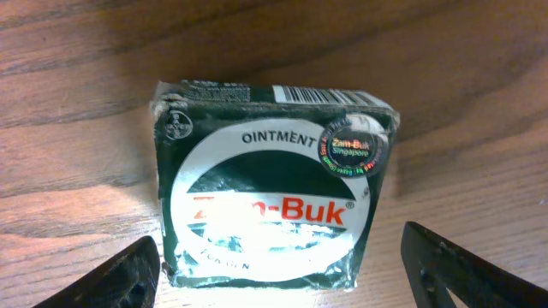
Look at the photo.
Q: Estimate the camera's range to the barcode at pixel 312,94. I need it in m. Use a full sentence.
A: The distance between the lens and the barcode at pixel 312,94 is 0.080m.
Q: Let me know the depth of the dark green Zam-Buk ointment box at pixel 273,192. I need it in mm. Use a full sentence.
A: Along the camera's viewing axis, the dark green Zam-Buk ointment box at pixel 273,192 is 78mm out.
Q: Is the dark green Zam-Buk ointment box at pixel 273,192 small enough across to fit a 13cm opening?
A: yep
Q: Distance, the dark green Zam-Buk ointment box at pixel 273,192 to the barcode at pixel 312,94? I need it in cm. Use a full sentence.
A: The distance from the dark green Zam-Buk ointment box at pixel 273,192 to the barcode at pixel 312,94 is 3.0cm.
